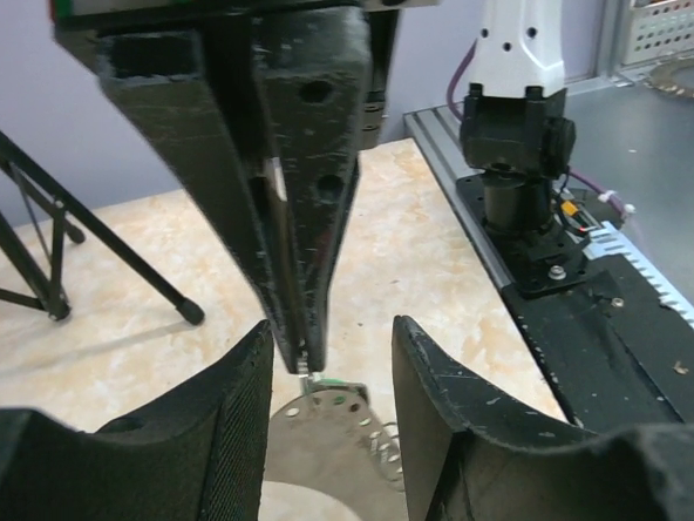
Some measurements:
### Say the depth of the spot at pixel (512, 435).
0.072 m.

### How far does the spot at pixel (47, 178) lie from the point of view of this shot?
0.401 m.

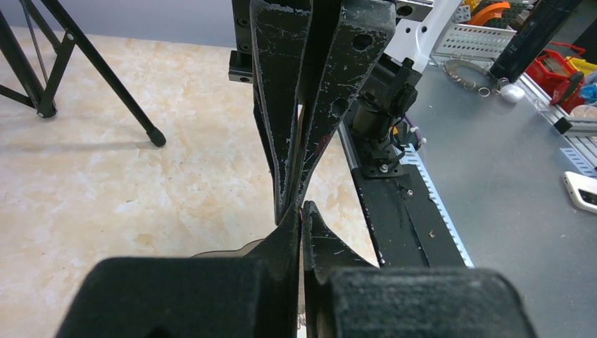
### Say the depth of the spot at pixel (354, 78).
0.123 m.

### How far does the spot at pixel (53, 231) lie from the point of view of this shot?
0.331 m.

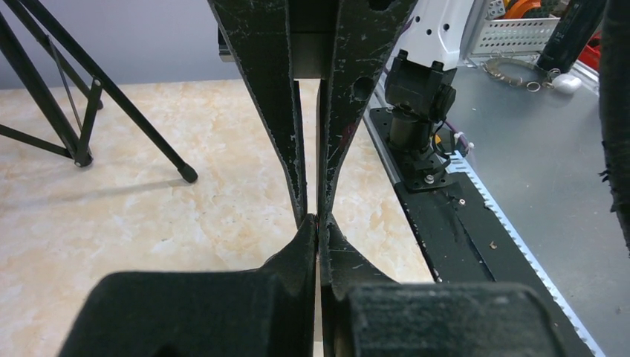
### Say the depth of the spot at pixel (492, 137).
0.548 m.

### How far does the spot at pixel (232, 197) lie from the point of view of this shot?
0.432 m.

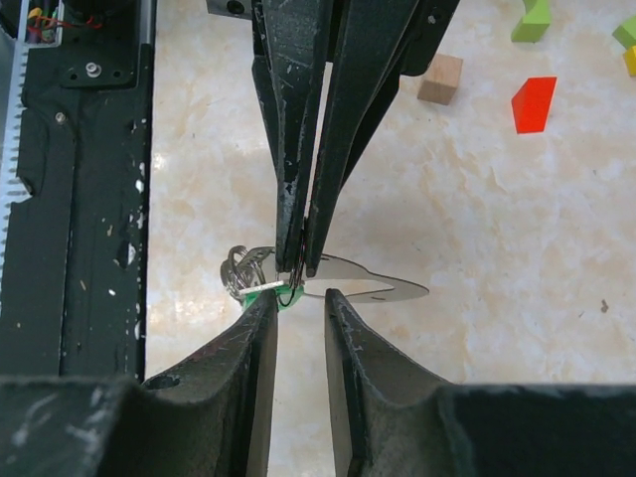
### Say the depth of the spot at pixel (587, 268).
0.365 m.

### How far does the spot at pixel (437, 19) lie from the point of view of this shot?
0.133 m.

